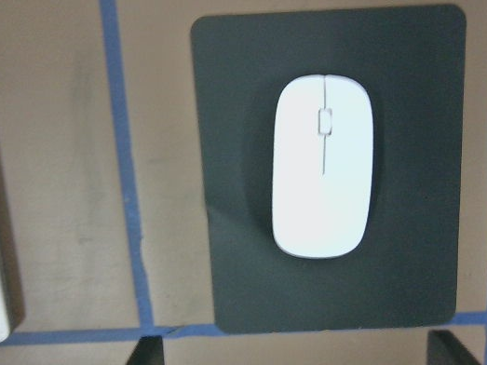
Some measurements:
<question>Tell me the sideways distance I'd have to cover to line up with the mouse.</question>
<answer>The left-right offset of the mouse with respect to the end effector is 2.3 cm right.</answer>
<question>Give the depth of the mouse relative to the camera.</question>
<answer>The range from the camera to the mouse is 25.2 cm.</answer>
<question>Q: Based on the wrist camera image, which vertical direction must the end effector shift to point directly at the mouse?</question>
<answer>To face the mouse head-on, the arm should shift in its camera frame up.</answer>
